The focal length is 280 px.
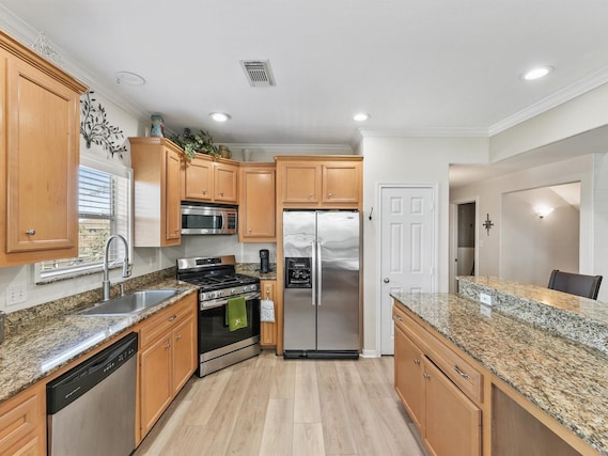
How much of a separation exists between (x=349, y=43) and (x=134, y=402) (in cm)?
262

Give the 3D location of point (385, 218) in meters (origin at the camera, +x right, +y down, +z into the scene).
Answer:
(0.97, -0.11, 3.35)

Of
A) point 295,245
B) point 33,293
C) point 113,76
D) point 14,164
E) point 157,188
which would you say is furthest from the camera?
point 295,245

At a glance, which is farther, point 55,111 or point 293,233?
point 293,233

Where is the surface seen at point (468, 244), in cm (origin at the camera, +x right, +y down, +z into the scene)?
(398, 39, 678)

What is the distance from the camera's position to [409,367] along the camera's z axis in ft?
6.64

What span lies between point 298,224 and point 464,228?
5.37m

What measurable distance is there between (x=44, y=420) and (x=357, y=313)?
262 cm

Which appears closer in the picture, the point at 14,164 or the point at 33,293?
the point at 14,164

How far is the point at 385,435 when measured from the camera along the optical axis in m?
2.05

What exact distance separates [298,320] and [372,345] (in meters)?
0.92

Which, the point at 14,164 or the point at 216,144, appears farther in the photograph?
the point at 216,144

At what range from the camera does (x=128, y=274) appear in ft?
7.71

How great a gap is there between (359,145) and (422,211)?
111 cm

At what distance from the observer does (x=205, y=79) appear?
223 centimetres

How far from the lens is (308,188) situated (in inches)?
132

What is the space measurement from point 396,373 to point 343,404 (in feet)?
1.77

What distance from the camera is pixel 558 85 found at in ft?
7.36

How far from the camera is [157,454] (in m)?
1.91

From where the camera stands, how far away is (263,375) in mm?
2887

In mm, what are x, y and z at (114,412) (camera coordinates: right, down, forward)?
(-1055, 1033, 1613)

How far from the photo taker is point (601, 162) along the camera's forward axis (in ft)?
9.92

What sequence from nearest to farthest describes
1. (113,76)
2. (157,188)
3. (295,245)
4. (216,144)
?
(113,76) → (157,188) → (295,245) → (216,144)
